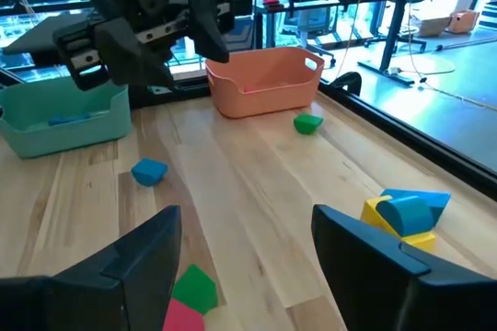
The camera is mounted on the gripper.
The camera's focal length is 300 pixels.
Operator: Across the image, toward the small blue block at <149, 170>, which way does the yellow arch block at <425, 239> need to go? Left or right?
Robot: left
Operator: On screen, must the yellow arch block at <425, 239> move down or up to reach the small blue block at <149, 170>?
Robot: up
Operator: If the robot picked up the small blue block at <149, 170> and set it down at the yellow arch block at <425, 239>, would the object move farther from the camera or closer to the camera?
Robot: closer
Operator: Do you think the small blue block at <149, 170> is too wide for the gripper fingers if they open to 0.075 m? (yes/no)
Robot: no
